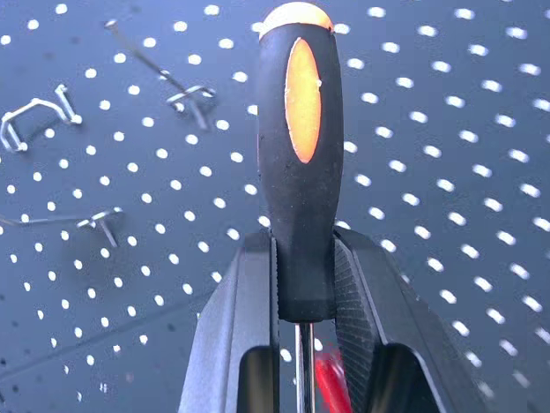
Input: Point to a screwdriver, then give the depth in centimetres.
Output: column 299, row 152, 8.4 cm
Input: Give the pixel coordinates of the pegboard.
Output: column 449, row 125
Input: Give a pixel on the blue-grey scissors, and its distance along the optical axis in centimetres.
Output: No blue-grey scissors in view, so I can't say.
